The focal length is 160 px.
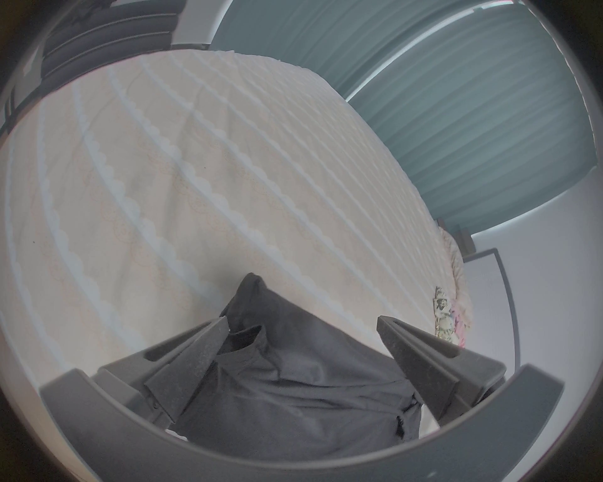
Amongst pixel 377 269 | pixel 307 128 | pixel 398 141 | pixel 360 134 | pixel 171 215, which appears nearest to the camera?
pixel 171 215

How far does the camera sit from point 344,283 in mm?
244

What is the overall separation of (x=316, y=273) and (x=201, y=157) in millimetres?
214

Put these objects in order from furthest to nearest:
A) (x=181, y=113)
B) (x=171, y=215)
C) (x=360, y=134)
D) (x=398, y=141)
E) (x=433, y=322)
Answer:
1. (x=398, y=141)
2. (x=360, y=134)
3. (x=433, y=322)
4. (x=181, y=113)
5. (x=171, y=215)

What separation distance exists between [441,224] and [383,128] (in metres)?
1.076

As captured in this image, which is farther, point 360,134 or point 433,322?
point 360,134

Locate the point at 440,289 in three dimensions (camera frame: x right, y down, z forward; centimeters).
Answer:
(58.8, 20.5, 53.6)

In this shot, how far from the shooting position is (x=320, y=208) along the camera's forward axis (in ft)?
0.885

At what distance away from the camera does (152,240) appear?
11.9cm

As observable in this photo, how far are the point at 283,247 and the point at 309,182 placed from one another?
0.457 feet

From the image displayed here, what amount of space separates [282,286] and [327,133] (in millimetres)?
425

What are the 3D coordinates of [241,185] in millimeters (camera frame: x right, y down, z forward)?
(-75, -70, 196)

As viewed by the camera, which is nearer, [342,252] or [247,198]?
[247,198]

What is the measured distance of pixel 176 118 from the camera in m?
0.163

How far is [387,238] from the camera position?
0.388 m

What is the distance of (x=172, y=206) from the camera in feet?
0.454

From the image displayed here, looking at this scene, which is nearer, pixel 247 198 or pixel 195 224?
pixel 195 224

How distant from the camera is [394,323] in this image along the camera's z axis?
0.078 metres

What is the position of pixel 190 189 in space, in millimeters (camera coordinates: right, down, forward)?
(-121, -57, 155)

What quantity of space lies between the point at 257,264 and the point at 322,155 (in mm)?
289

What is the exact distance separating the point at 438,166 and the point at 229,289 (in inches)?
65.69

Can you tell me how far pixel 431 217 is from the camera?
3.221 ft

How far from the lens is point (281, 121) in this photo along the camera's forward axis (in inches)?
11.79
